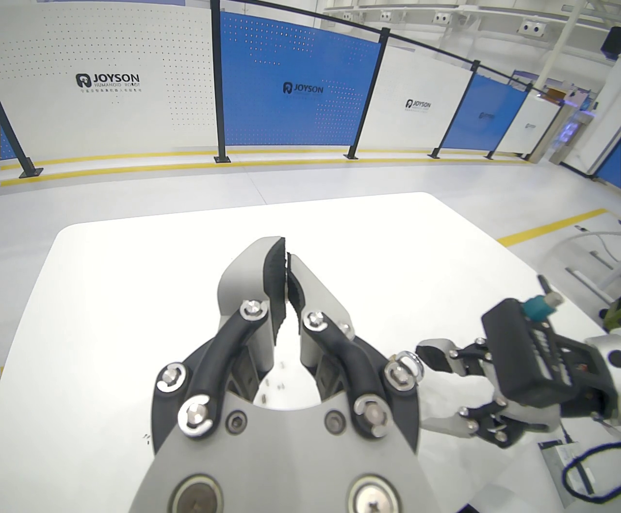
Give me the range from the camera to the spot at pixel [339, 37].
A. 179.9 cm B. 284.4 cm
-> A
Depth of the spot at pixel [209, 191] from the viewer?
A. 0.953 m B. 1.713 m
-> B
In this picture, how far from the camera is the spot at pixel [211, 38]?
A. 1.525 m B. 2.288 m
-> A
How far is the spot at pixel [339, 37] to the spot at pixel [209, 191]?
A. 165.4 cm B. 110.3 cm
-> A
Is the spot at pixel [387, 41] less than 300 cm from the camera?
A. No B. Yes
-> B
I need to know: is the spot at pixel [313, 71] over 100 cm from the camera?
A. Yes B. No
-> A
